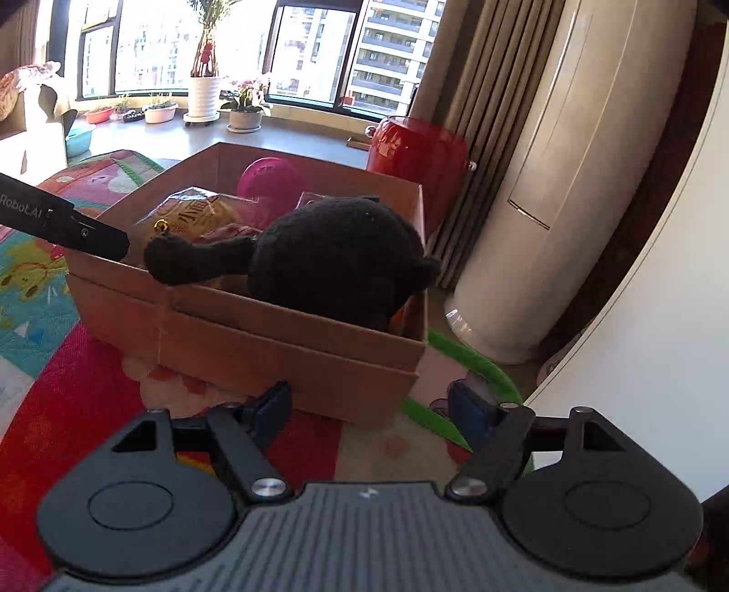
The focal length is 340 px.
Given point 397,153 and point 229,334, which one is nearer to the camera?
point 229,334

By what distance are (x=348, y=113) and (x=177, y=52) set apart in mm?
1827

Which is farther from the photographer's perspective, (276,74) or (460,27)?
(276,74)

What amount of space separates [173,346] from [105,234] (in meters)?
0.069

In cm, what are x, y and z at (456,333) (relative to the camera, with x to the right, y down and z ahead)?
(27.1, 7.8, 103.3)

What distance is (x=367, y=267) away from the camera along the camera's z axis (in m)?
0.142

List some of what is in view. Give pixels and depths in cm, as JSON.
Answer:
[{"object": "white wall panel", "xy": [661, 296], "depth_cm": 41.9}, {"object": "box", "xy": [283, 360], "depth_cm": 14.1}, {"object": "plush", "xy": [337, 260], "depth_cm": 13.8}, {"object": "tall white air conditioner", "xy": [547, 205], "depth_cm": 69.7}]

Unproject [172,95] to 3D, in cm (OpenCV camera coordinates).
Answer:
(-179.8, -193.6, 226.4)

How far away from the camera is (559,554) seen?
0.115ft

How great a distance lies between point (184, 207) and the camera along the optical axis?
0.581ft

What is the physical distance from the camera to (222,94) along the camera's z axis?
2176 millimetres

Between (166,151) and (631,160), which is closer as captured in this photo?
(631,160)

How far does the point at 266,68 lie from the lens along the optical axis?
220.9 centimetres

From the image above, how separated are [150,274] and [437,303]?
3.438ft

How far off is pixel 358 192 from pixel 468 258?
85.3 centimetres

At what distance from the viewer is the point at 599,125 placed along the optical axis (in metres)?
0.529

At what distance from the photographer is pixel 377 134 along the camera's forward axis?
80.4cm

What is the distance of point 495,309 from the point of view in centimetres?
91.3
